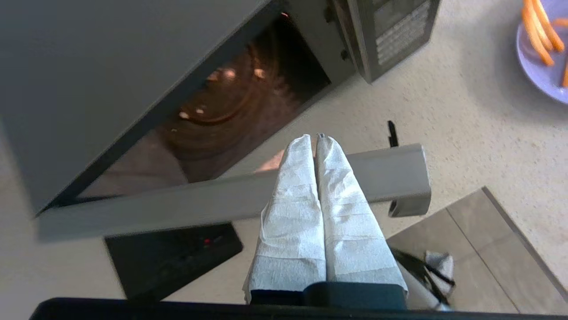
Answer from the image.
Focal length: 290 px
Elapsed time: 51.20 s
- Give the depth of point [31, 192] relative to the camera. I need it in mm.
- 298 mm, roughly.
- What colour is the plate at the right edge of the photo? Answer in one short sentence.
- The plate is purple.
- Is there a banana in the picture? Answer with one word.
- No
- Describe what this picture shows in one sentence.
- A gripper with two pale, wrapped fingers is held in front of an open microwave on a speckled countertop, with part of a plate of orange strips at the right.
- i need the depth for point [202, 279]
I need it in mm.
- About 544 mm from the camera.
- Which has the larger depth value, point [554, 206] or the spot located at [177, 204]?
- Point [554, 206].
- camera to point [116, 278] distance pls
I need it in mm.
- Depth: 627 mm.
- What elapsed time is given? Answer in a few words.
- 51.20 s
